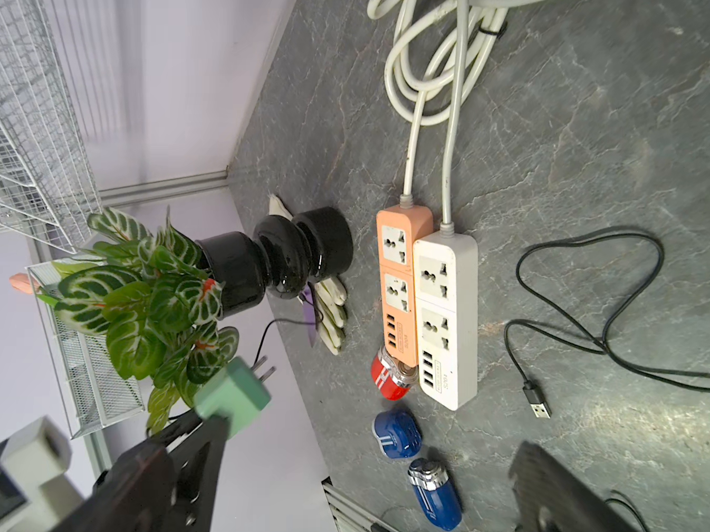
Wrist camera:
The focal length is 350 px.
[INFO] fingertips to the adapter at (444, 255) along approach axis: 214 mm
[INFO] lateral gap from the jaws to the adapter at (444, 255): right by 87 mm
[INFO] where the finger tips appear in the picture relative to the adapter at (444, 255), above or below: below
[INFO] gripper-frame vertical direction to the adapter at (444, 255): down
